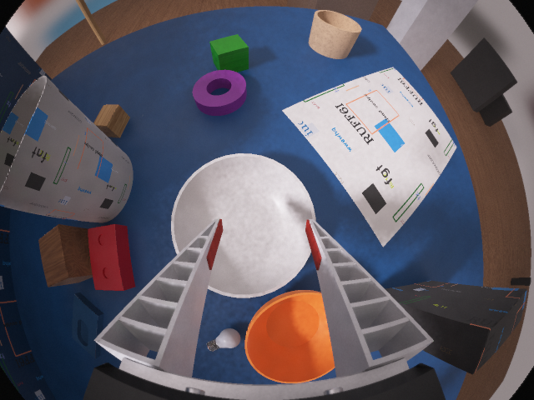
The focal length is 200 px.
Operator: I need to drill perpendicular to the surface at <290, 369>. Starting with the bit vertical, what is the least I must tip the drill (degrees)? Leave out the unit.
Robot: 72
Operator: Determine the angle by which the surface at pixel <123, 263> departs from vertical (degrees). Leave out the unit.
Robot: 1
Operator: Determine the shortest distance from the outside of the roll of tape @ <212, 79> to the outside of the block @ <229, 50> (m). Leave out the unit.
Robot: 0.005
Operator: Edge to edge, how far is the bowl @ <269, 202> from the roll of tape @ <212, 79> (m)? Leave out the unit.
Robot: 0.075
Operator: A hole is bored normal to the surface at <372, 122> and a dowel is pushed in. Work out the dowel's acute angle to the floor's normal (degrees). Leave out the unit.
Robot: 0
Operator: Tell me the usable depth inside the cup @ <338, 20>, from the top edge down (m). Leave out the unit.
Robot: 0.059
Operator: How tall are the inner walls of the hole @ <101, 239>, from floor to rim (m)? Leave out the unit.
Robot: 0.003
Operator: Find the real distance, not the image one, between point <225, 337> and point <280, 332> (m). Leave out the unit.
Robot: 0.056
